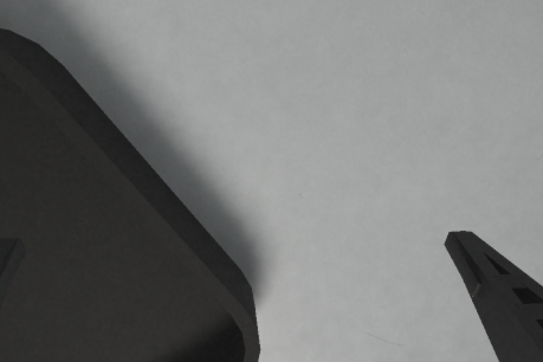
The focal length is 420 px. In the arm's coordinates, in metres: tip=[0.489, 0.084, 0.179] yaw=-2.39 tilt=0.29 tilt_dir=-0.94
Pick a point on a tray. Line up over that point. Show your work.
Tray: at (88, 251)
Spot straight below the gripper: (226, 136)
Gap right in the image ~ -0.065 m
Gap up in the image ~ -0.053 m
Image right, in the arm's axes = (cos(yaw), sin(yaw)) = (cos(-2.39), sin(-2.39)) = (-0.731, -0.683)
Image up, in the arm's axes = (-sin(yaw), cos(yaw)) = (0.683, -0.731)
Move = gap right * image right + gap up * image up = -0.065 * (-0.731, -0.683) + (-0.053) * (0.683, -0.731) = (0.011, 0.083) m
New position = tip + move = (0.489, 0.084) + (0.011, 0.083) = (0.500, 0.167) m
Distance to move = sqrt(0.011**2 + 0.083**2) = 0.084 m
Already lined up (within 0.02 m)? 0.084 >= 0.02, so no
